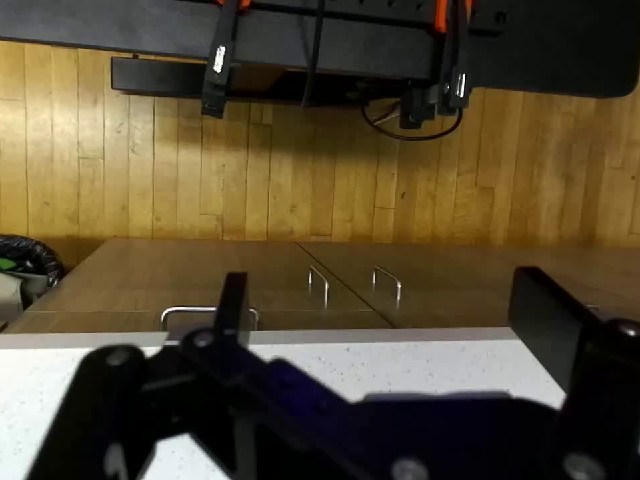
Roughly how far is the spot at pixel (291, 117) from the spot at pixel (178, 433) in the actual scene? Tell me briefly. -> Approximately 119.7 centimeters.
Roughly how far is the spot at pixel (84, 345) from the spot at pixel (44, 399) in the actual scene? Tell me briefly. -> Approximately 5.0 centimeters.
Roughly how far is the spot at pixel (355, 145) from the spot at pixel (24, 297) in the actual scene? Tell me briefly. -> Approximately 87.1 centimeters.
